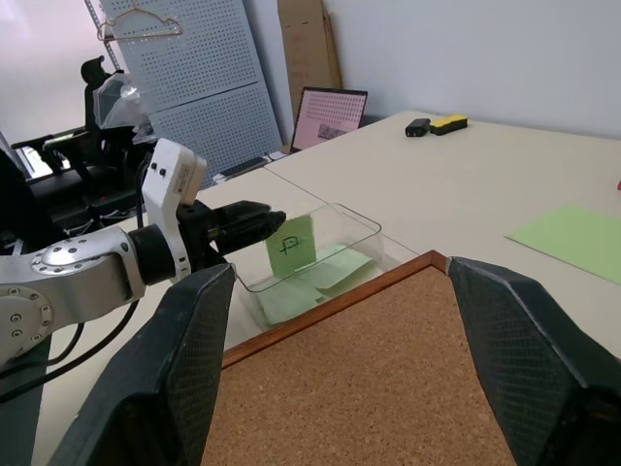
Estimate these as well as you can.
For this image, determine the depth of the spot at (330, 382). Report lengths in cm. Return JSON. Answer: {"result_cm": 28.5}
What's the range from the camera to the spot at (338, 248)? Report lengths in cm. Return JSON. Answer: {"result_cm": 49.6}
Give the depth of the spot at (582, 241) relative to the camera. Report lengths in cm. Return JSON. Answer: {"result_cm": 38.7}
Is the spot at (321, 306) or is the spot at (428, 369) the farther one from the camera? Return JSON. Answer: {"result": "spot at (321, 306)"}
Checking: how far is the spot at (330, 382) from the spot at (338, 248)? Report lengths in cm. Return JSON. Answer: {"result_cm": 23.1}
